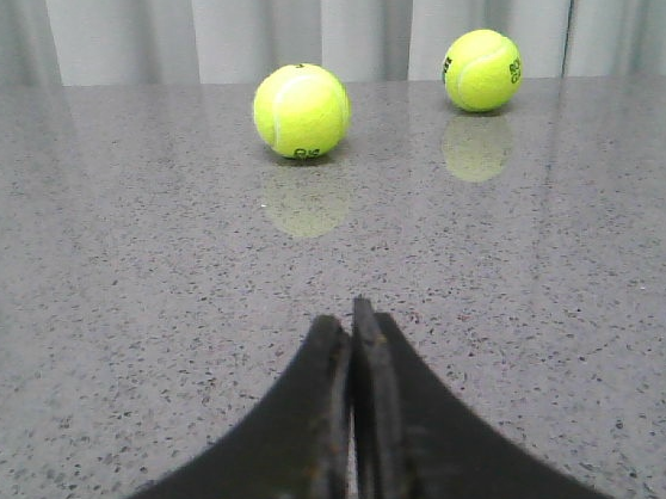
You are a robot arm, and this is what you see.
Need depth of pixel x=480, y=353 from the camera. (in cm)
Estimated at 22.9cm.
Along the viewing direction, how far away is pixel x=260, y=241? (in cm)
32.2cm or so.
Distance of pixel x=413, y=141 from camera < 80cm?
yep
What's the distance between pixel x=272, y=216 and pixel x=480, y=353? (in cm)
Estimated: 16.4cm.
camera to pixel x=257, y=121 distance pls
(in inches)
I'd say 16.3in.
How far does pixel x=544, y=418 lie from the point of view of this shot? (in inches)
Close to 7.9in.
